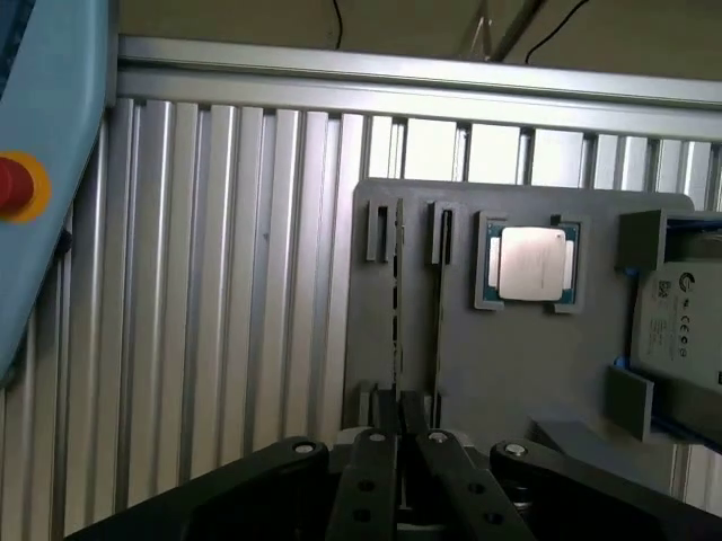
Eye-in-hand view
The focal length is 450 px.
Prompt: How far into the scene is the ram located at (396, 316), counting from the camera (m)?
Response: 0.27 m

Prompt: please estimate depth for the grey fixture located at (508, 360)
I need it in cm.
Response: 27 cm

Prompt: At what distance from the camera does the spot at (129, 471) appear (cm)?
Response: 28 cm

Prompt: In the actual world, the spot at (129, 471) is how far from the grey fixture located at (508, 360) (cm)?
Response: 25 cm

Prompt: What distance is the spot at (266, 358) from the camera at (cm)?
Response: 28 cm

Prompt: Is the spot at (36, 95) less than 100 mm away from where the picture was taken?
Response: no

